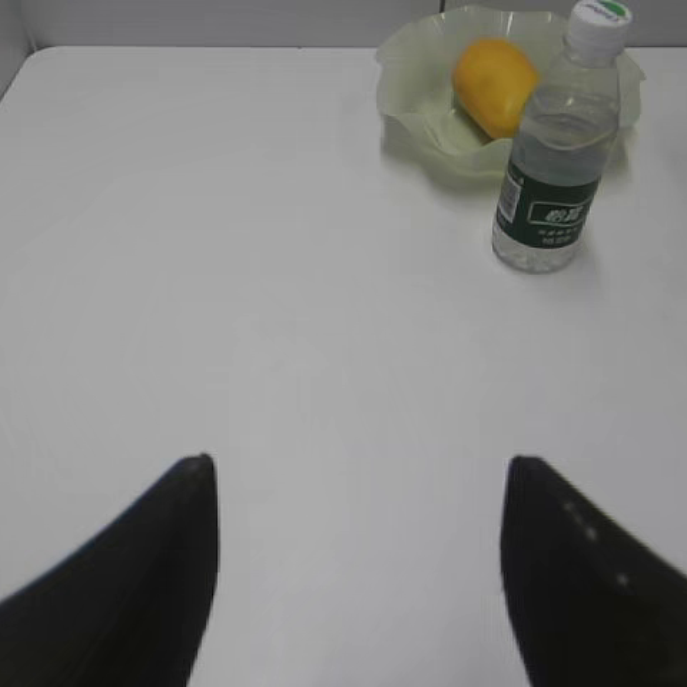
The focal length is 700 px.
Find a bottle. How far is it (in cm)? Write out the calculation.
Location: (568, 125)
Endpoints: (521, 120), (610, 149)
Span in the image = sqrt((610 - 521)^2 + (149 - 120)^2) = 94 px
Physical span ≈ 5.3 cm
Depth = focal length * physical span / span in the image = 700 * 5.3 / 94 = 39.5 cm
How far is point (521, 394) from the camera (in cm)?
41.1
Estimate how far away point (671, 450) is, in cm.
38.7
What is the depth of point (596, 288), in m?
0.469
